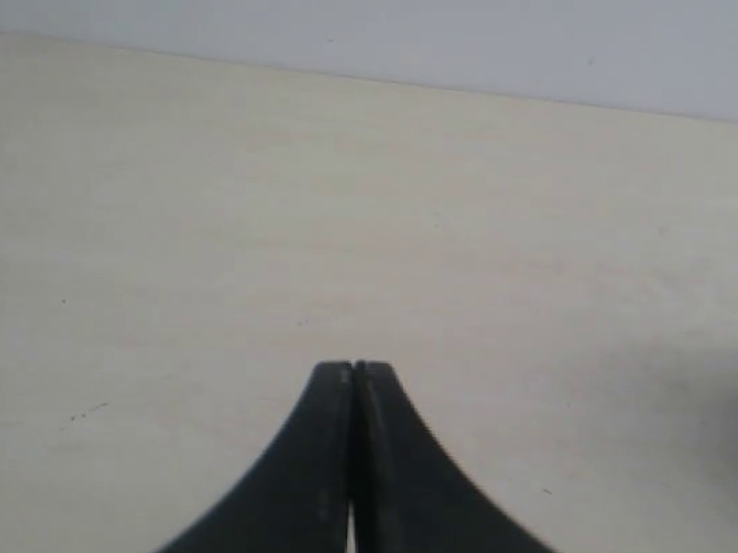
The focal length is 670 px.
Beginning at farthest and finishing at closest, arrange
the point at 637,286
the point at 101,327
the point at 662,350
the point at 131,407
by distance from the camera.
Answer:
the point at 637,286 > the point at 662,350 > the point at 101,327 > the point at 131,407

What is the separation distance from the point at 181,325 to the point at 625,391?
239 mm

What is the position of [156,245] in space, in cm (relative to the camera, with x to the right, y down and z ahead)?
(-13.1, -1.9, 41.1)

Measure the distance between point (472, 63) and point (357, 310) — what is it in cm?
34.6

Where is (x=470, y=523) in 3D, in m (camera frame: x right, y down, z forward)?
(0.011, 0.026, 0.072)

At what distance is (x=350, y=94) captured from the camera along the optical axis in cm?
61.4

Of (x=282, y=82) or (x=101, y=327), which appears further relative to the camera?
(x=282, y=82)

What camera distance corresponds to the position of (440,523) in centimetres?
7.2

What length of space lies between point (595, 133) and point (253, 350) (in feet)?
1.341

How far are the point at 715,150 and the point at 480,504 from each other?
0.631 m

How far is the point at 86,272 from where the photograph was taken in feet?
1.258

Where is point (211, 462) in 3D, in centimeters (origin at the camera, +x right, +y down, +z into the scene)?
(-7.0, 8.1, 30.2)

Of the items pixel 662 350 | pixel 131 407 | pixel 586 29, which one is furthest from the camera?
pixel 586 29

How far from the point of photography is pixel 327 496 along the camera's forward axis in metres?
0.077

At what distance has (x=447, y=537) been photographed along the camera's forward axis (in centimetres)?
6.9

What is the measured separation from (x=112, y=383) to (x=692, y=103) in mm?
587

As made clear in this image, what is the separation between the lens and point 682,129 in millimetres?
643

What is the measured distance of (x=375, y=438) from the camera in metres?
0.091

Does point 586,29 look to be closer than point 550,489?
No

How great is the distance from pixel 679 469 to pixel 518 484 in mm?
83

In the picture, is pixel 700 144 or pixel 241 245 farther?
pixel 700 144

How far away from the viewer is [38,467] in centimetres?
28.9

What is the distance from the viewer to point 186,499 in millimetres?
287
